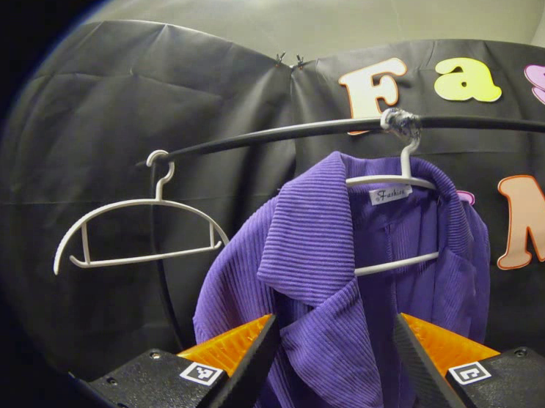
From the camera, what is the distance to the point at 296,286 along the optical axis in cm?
12.8

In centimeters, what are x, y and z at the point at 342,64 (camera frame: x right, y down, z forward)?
(24.8, -68.3, 80.3)

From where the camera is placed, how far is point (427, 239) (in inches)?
8.11

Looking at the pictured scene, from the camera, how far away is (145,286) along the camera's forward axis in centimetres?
52.6

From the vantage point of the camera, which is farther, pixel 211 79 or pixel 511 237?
pixel 211 79

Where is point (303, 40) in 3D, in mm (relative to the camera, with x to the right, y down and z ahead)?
(89, -1034, 1008)

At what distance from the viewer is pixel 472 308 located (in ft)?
0.594

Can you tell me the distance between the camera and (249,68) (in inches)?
32.26

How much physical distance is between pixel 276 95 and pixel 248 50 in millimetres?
287

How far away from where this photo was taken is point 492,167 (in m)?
0.395

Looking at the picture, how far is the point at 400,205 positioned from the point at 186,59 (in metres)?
0.819

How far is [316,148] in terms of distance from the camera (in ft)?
2.733

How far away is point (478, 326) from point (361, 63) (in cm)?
101.5

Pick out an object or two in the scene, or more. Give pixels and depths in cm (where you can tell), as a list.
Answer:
- white hanger (398, 264)
- black rail (279, 135): 26.1 cm

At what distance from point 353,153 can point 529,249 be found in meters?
0.641

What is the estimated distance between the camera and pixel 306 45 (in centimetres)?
100.3

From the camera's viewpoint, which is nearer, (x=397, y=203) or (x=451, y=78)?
(x=397, y=203)

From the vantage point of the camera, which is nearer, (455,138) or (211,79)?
(455,138)
